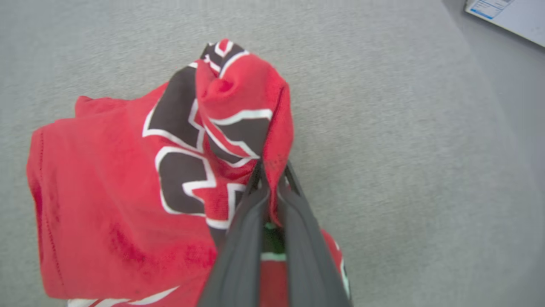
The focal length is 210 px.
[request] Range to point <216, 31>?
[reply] About 19.7 cm from the camera.
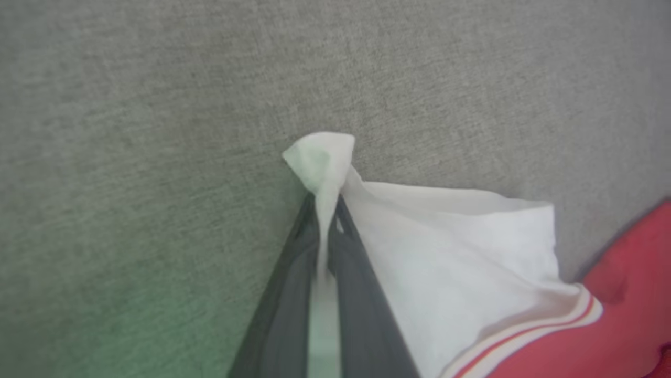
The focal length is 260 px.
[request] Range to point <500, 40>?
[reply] About 9.6 cm from the camera.
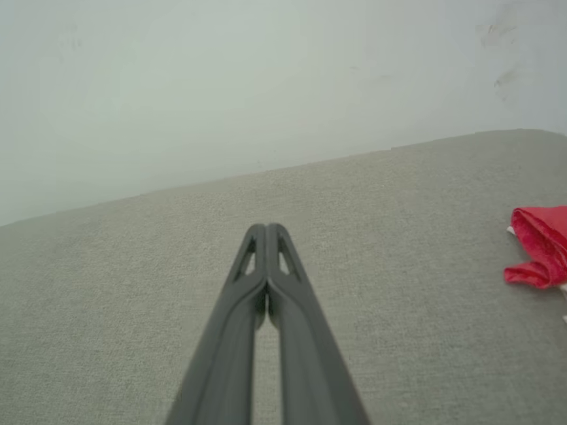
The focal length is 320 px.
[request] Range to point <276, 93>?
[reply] About 60.6 cm from the camera.
